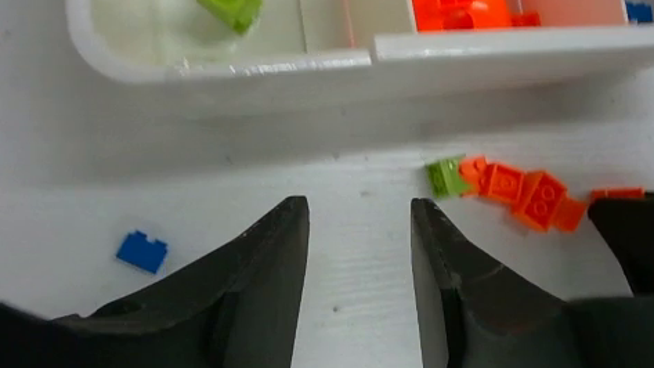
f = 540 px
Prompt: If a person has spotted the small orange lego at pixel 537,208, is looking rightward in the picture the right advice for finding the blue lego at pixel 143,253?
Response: no

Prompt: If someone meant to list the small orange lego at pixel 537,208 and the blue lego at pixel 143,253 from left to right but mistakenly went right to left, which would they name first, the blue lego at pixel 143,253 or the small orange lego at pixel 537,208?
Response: the small orange lego

